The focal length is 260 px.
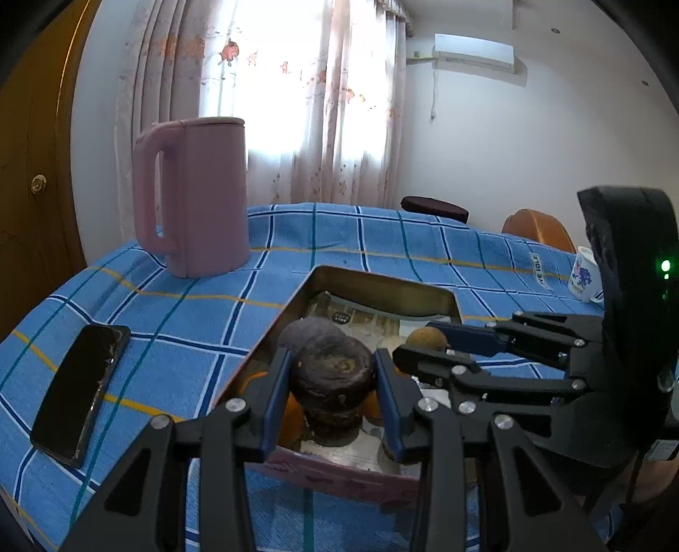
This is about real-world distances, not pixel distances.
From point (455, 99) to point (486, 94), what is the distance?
332 mm

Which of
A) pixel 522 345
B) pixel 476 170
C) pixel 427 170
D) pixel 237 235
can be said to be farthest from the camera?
pixel 427 170

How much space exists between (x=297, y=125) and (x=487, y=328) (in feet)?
4.575

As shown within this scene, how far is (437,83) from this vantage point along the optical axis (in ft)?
5.949

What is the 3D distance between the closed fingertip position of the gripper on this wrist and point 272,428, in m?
0.059

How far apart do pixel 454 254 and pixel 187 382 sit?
0.440m

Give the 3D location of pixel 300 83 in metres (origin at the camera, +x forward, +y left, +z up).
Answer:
(1.044, 0.166, 1.090)

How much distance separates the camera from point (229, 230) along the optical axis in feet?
1.085

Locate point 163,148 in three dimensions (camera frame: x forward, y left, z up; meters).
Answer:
(0.219, 0.194, 0.163)

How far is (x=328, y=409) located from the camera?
0.098m

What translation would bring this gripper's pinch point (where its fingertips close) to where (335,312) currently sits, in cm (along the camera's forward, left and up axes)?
(14.4, -0.4, 1.1)

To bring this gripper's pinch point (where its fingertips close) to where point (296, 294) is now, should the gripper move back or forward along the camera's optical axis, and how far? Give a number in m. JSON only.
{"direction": "forward", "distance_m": 0.091}

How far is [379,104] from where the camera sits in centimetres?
175.3

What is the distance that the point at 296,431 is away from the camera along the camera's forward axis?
0.140 m

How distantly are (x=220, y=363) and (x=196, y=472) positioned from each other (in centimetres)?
9.9

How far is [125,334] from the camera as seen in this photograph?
19.5 centimetres

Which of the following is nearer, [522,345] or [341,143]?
[522,345]

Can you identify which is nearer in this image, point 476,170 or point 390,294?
point 390,294

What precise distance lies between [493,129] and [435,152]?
68.2 cm

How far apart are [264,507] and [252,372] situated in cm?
8.7

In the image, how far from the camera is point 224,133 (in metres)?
0.264

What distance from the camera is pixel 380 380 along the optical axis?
0.098m

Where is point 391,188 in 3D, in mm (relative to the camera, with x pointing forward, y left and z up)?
(2337, -572, 985)

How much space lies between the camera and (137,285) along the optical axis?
27.8cm

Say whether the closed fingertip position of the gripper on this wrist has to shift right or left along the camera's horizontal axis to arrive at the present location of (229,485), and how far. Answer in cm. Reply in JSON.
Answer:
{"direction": "left", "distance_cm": 2.4}

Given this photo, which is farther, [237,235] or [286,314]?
[237,235]

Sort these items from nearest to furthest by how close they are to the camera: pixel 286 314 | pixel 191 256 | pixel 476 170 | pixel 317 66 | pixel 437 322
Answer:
pixel 437 322, pixel 286 314, pixel 191 256, pixel 317 66, pixel 476 170
